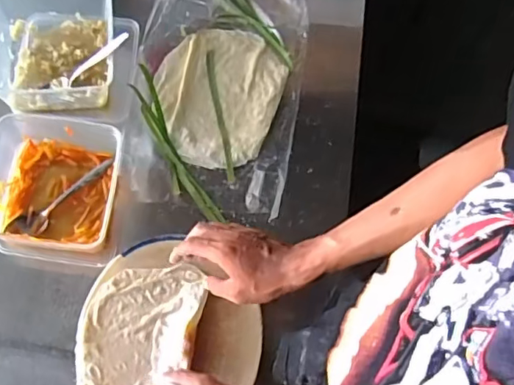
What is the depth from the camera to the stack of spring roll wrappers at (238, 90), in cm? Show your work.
Edges: (221, 28), (221, 170)
Actual size across the view: about 20.1 cm
Apparent size = 170 - 28 = 142 px
Focal length: about 520 px
Distance from the camera = focal length * actual size / apparent size = 520 * 20.1 / 142 = 73.6 cm
